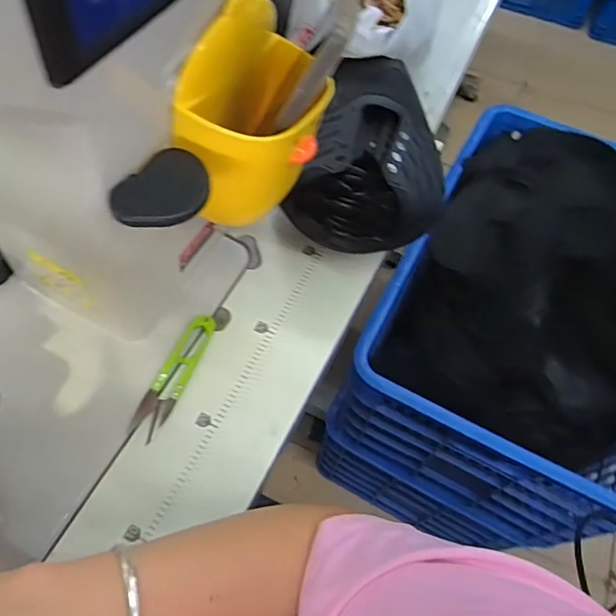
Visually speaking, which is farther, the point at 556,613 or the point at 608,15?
the point at 608,15

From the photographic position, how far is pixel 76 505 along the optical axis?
1.339 ft

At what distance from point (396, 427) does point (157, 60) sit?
60.4 cm

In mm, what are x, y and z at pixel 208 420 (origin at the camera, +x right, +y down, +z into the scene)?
(-84, 95, 447)

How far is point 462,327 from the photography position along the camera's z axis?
76.0 cm

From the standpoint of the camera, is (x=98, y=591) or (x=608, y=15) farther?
(x=608, y=15)

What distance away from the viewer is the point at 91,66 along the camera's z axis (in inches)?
8.83

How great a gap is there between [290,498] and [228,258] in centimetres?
81.0

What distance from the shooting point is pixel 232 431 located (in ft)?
1.46

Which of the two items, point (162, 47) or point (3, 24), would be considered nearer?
point (3, 24)

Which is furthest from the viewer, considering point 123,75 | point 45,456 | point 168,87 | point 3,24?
point 45,456

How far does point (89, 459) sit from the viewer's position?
0.42 m

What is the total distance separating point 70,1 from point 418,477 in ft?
2.63

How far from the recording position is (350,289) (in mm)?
514

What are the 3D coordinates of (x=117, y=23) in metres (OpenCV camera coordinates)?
(-0.081, -0.121, 0.225)

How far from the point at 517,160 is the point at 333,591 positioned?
2.587 feet

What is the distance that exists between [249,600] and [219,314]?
0.26m

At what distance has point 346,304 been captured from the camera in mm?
506

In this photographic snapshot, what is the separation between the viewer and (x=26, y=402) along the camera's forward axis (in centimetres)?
42.8

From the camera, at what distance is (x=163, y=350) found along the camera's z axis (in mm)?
463

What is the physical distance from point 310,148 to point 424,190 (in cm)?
18.0

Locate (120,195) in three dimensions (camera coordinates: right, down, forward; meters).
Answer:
(-0.104, -0.063, 0.293)

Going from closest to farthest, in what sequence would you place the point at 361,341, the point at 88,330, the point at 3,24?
the point at 3,24
the point at 88,330
the point at 361,341
